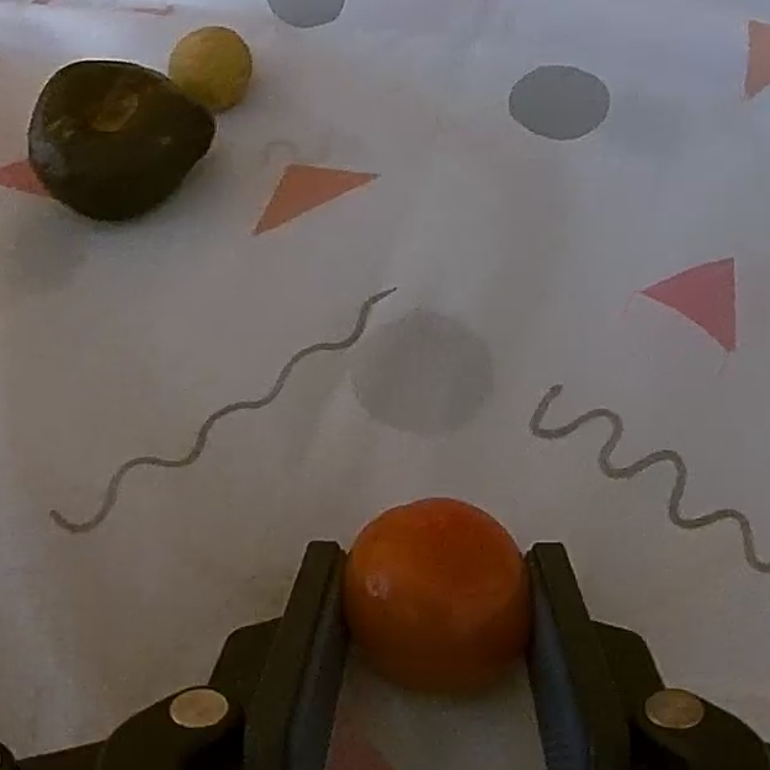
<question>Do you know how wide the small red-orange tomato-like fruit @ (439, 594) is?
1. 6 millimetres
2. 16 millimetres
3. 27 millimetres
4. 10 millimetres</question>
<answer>3. 27 millimetres</answer>
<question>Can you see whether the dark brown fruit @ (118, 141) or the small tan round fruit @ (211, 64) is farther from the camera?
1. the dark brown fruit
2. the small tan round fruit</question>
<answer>2. the small tan round fruit</answer>
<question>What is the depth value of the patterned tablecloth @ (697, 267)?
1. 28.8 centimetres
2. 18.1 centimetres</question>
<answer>2. 18.1 centimetres</answer>
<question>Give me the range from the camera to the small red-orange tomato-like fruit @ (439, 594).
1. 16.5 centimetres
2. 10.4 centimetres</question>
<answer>2. 10.4 centimetres</answer>
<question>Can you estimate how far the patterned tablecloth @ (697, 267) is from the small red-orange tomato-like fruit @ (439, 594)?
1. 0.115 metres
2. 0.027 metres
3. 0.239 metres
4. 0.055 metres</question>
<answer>1. 0.115 metres</answer>
